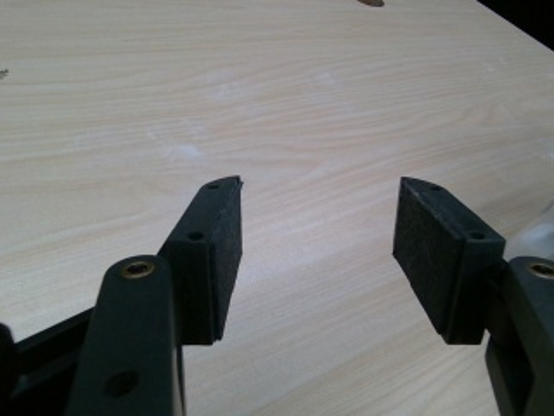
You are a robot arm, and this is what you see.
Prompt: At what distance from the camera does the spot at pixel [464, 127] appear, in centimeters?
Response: The spot at pixel [464, 127] sits about 35.5cm away.

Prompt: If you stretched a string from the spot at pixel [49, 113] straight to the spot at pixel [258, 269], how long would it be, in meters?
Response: My estimate is 0.181m.

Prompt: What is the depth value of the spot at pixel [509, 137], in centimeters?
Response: Depth: 36.0cm.

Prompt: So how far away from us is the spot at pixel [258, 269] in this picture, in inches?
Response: It's 8.5in away.

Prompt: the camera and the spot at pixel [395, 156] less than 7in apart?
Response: no

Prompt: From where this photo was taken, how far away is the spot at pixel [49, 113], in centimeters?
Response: The depth is 26.2cm.

